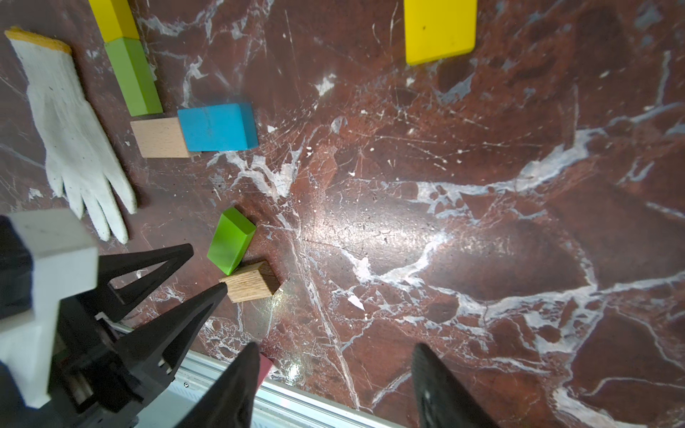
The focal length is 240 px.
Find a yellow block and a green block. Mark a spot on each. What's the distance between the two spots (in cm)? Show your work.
Yellow block: pixel (439, 21), depth ≈ 11.0 cm
Green block: pixel (127, 58), depth ≈ 18.4 cm
Difference across the image ≈ 20.8 cm
Depth difference = 18.4 - 11.0 = 7.4 cm
Straight-line distance = √(difference across the image² + depth difference²) = √(20.8² + 7.4²) = 22.1 cm
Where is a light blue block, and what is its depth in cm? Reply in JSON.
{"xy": [217, 128], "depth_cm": 17.6}
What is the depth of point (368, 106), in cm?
14.8
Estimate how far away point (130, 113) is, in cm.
20.5
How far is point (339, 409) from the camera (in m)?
0.286
